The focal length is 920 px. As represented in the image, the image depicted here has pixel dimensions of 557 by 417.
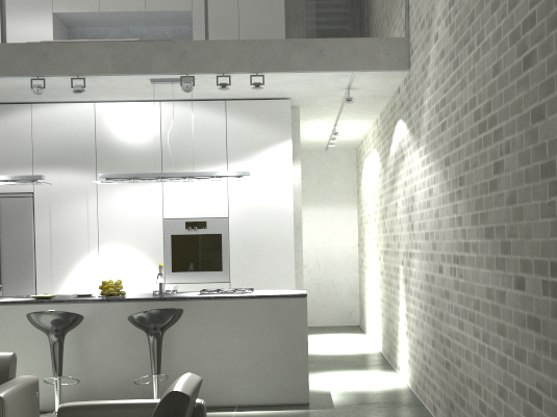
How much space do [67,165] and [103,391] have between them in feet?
9.68

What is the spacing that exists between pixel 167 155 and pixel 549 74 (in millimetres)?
6515

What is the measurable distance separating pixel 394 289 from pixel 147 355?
325cm

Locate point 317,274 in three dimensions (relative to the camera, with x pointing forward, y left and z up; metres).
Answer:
(15.65, -0.66, -1.12)

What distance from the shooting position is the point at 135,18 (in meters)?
12.6

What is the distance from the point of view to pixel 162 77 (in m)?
8.74

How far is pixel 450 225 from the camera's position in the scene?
21.3ft

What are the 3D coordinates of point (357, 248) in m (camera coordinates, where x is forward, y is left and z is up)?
(15.65, -1.35, -0.67)

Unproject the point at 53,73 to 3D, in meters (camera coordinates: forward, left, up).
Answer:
(8.57, 2.04, 1.22)

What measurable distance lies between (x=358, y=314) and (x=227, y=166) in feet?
20.5

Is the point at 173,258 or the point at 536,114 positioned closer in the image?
the point at 536,114

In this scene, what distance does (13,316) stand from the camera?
8095 mm

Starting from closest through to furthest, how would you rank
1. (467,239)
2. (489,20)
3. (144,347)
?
1. (489,20)
2. (467,239)
3. (144,347)

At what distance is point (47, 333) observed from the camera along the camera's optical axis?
24.9 feet

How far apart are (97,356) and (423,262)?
294 centimetres

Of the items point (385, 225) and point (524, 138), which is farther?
point (385, 225)

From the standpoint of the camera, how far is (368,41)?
28.0 ft

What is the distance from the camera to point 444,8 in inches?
261

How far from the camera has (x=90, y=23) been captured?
42.2 ft

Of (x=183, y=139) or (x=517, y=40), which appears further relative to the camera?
(x=183, y=139)

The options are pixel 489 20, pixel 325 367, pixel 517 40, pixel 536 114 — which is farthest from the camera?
pixel 325 367

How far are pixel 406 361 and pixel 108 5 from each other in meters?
6.24

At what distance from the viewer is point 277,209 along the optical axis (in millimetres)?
9992
